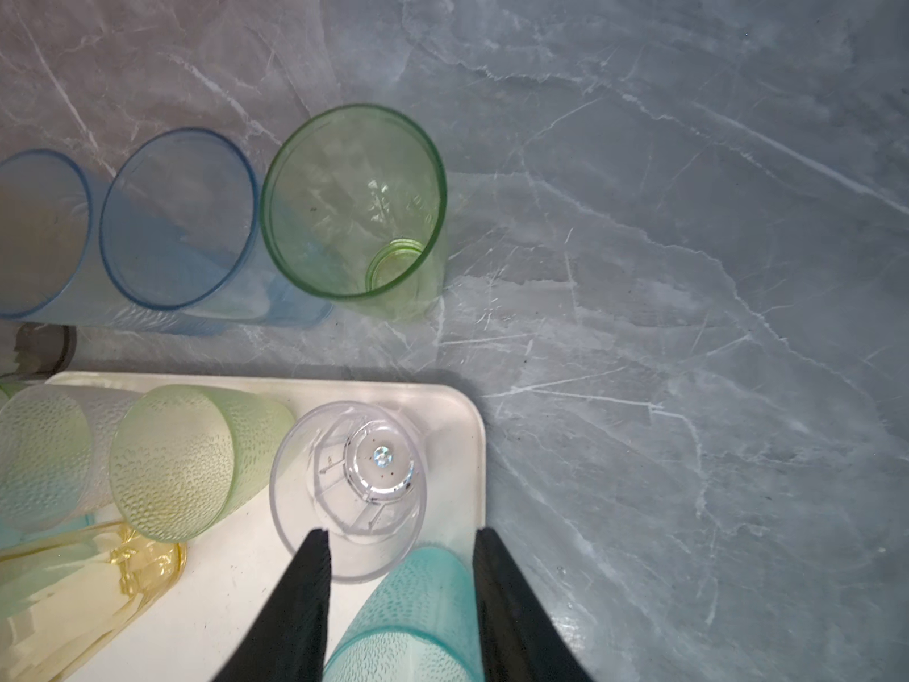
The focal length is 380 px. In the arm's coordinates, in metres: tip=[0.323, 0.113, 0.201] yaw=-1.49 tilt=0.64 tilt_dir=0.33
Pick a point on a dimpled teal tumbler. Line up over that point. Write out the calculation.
Dimpled teal tumbler: pixel (411, 635)
Spot straight below the gripper: (451, 446)
Gap right in the picture ≈ -0.011 m
Gap up in the picture ≈ -0.057 m
Picture right, in the arm's axes = (cos(yaw), sin(yaw)) = (cos(-1.49), sin(-1.49)) = (0.081, -0.997)
Picture up, in the arm's axes = (-sin(yaw), cos(yaw)) = (0.997, 0.081)
Move = gap right × picture right + gap up × picture up = -0.011 × (0.081, -0.997) + (-0.057) × (0.997, 0.081) = (-0.058, 0.006) m
Target = tip + move = (0.323, 0.113) + (-0.058, 0.006) = (0.265, 0.119) m
Distance to move = √((-0.058)² + 0.006²) = 0.058 m
Lined up before the move (within 0.02 m)? 0.058 ≥ 0.02, so no
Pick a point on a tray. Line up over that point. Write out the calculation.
Tray: pixel (184, 637)
Spot straight below the gripper: (451, 446)
Gap right in the picture ≈ -0.206 m
Gap up in the picture ≈ -0.136 m
Picture right, in the arm's axes = (cos(yaw), sin(yaw)) = (cos(-1.49), sin(-1.49)) = (0.081, -0.997)
Picture up, in the arm's axes = (-sin(yaw), cos(yaw)) = (0.997, 0.081)
Move = gap right × picture right + gap up × picture up = -0.206 × (0.081, -0.997) + (-0.136) × (0.997, 0.081) = (-0.152, 0.194) m
Target = tip + move = (0.323, 0.113) + (-0.152, 0.194) = (0.171, 0.307) m
Distance to move = √((-0.152)² + 0.194²) = 0.246 m
Lined up before the move (within 0.02 m)? 0.246 ≥ 0.02, so no
